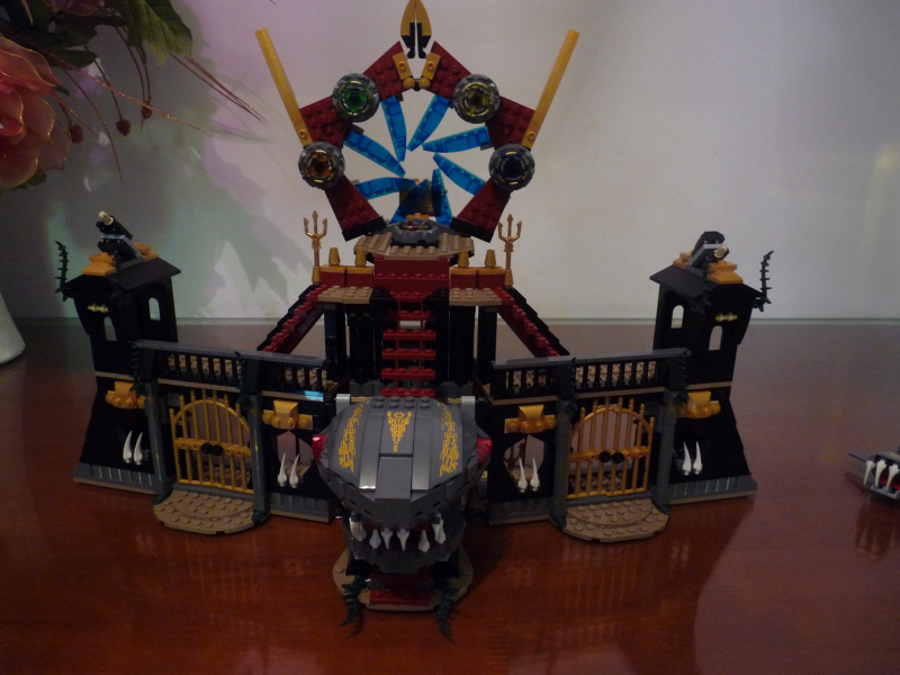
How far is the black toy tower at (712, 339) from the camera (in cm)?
45.9
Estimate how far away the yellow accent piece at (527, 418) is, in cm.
41.8
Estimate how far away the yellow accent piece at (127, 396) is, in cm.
45.4
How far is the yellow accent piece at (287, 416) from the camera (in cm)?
42.8
